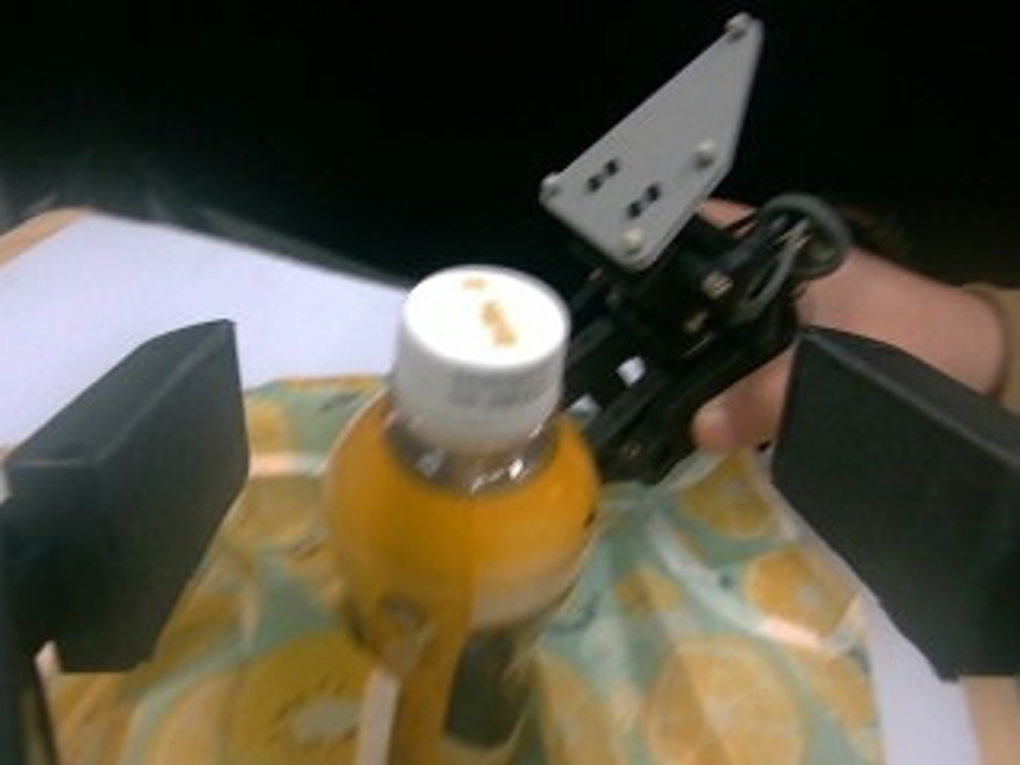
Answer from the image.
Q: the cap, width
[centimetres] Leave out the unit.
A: 2.9
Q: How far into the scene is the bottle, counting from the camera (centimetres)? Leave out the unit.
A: 12.8
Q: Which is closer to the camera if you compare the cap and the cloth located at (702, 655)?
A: cap
